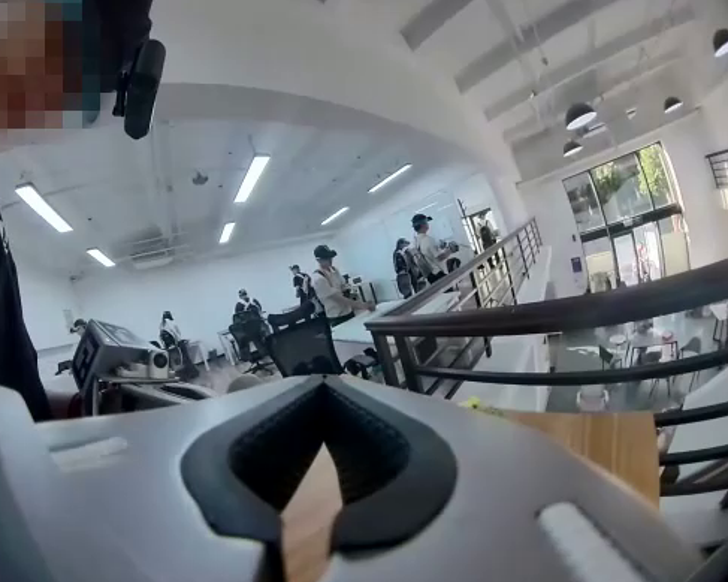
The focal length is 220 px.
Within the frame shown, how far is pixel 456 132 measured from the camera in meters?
2.190

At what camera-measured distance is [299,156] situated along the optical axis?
338.5 centimetres

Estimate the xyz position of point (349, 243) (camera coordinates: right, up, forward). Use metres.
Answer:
(-0.406, 1.347, 6.247)

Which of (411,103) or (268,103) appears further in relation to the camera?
(411,103)

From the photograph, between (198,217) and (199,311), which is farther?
(199,311)

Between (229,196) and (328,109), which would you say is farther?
(229,196)

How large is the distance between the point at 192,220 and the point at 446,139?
5.086 metres

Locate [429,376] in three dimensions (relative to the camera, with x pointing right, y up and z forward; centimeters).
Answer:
(27.8, -35.6, 93.2)

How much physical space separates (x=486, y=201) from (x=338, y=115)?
446.3 cm

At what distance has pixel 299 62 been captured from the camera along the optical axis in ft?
2.714

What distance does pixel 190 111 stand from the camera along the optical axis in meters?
0.602

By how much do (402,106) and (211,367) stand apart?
5862 mm

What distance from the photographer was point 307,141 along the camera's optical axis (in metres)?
3.040

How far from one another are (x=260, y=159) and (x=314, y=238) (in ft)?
13.889

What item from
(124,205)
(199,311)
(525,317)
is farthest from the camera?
(199,311)

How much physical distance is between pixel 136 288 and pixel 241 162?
12.719ft

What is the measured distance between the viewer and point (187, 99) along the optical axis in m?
0.538

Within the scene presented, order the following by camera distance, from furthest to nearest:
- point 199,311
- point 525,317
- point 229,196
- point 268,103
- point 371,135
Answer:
point 199,311, point 229,196, point 371,135, point 268,103, point 525,317

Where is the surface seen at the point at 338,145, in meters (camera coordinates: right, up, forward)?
(-0.381, 2.566, 3.484)

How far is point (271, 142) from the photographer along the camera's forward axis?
2.730 m

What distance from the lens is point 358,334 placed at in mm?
1805

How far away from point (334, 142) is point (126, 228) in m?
4.373

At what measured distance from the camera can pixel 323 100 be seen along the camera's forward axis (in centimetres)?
91.1
